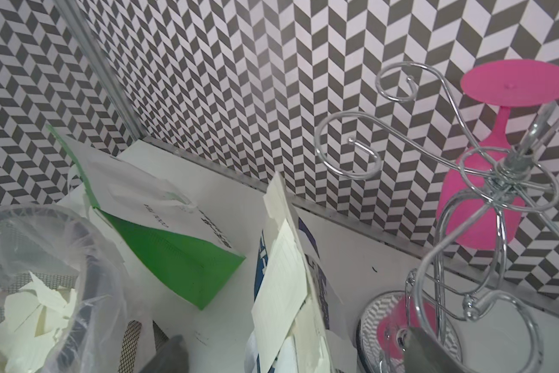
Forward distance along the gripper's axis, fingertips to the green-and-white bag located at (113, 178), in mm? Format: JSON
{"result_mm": 259}
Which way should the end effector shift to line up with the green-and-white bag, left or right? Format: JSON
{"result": "left"}
